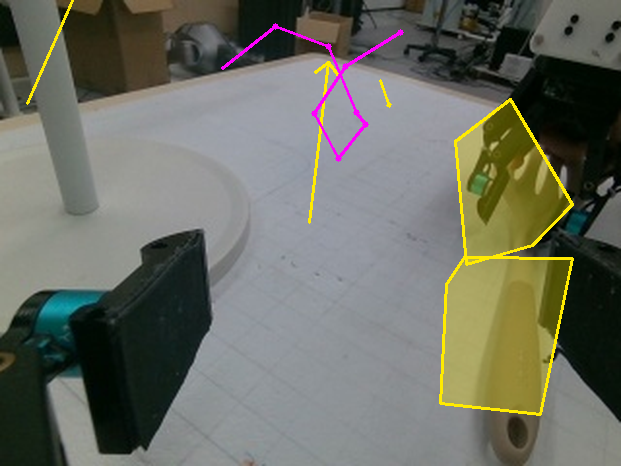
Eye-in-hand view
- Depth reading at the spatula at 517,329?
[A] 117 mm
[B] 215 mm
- [B] 215 mm
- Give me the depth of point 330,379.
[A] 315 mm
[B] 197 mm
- [B] 197 mm
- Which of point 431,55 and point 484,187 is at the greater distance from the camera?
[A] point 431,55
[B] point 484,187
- [A] point 431,55
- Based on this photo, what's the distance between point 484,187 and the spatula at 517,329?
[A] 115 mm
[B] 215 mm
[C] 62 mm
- [A] 115 mm
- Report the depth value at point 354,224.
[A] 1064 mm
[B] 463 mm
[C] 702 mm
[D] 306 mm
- [D] 306 mm
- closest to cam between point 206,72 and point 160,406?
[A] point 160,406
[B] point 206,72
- [A] point 160,406
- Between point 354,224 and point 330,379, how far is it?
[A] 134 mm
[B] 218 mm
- [A] 134 mm
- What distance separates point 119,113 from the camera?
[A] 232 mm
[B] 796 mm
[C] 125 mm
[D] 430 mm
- [D] 430 mm
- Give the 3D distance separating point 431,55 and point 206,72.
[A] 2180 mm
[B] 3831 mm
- [A] 2180 mm
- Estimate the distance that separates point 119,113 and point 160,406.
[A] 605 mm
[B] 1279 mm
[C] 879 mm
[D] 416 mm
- [D] 416 mm
